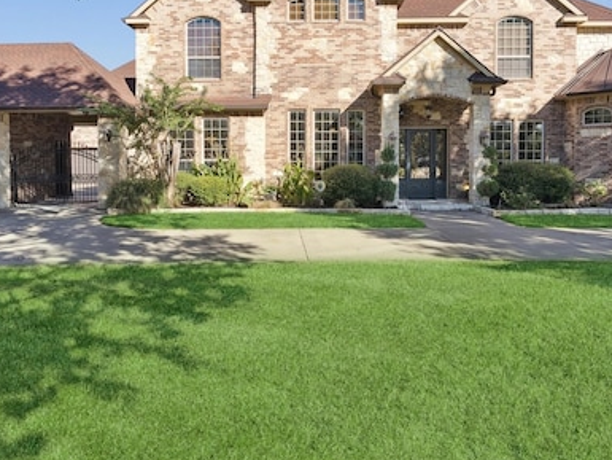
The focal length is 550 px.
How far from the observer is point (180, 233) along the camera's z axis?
13543 millimetres

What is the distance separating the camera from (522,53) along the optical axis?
20792 mm

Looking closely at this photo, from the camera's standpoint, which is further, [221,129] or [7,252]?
[221,129]

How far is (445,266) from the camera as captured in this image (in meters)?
9.32

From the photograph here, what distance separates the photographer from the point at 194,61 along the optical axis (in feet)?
66.6

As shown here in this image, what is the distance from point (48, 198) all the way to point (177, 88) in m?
10.2

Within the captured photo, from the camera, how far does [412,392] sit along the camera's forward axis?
4.75m

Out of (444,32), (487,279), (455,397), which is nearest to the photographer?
(455,397)

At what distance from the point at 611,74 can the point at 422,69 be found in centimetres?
696

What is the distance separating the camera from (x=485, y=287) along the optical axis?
26.1ft

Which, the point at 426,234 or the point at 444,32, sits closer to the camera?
the point at 426,234

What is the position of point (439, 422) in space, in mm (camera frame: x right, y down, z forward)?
(994, 1416, 4266)

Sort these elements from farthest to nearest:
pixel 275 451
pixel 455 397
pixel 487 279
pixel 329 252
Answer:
pixel 329 252 > pixel 487 279 > pixel 455 397 > pixel 275 451

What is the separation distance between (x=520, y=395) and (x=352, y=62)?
17.0 metres

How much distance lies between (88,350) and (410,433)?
3297 millimetres

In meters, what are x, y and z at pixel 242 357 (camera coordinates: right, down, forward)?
(-0.62, 1.22, 5.46)

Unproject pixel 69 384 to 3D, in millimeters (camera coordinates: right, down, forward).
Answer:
(-2050, 1315, 4858)

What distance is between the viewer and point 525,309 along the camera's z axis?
6.90 meters

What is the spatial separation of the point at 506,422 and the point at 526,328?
2200 millimetres

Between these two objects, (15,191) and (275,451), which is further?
(15,191)

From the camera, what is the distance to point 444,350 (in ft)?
18.4

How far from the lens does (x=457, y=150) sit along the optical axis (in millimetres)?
20718

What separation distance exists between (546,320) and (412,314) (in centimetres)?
151
